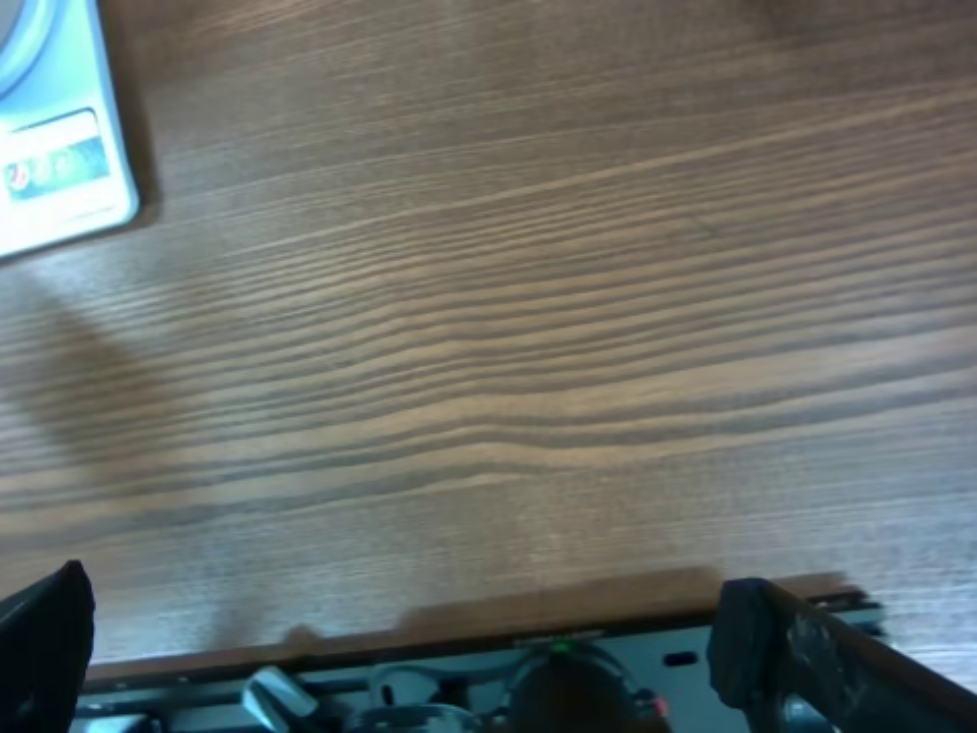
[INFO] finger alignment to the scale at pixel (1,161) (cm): left by 23 and up by 2
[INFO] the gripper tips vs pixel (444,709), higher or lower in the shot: higher
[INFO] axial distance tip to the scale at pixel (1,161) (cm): 31
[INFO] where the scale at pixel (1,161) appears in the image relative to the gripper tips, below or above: above
